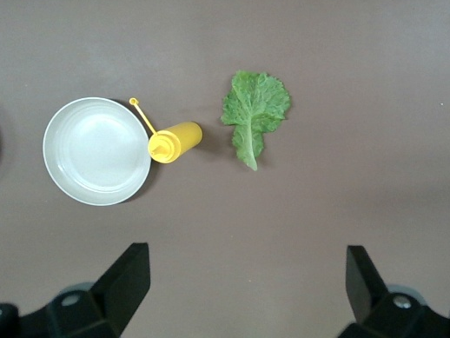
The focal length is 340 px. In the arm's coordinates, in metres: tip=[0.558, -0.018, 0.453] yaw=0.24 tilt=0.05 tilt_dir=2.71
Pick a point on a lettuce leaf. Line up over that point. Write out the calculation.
Lettuce leaf: pixel (256, 103)
Where the gripper would land: (274, 142)
Gap right in the picture ~ -0.029 m
Gap up in the picture ~ 0.071 m
Picture right, in the arm's axes = (cos(yaw), sin(yaw)) = (cos(0.24), sin(0.24)) = (0.971, 0.238)
Picture up, in the arm's axes = (-sin(yaw), cos(yaw)) = (-0.238, 0.971)
Move = gap right * picture right + gap up * picture up = -0.029 * (0.971, 0.238) + 0.071 * (-0.238, 0.971) = (-0.045, 0.062) m
Goal = tip + move = (0.558, -0.018) + (-0.045, 0.062) = (0.513, 0.044) m
Length of the move = sqrt((-0.045)**2 + 0.062**2) = 0.077 m
Already lined up (within 0.02 m)? 0.077 >= 0.02, so no
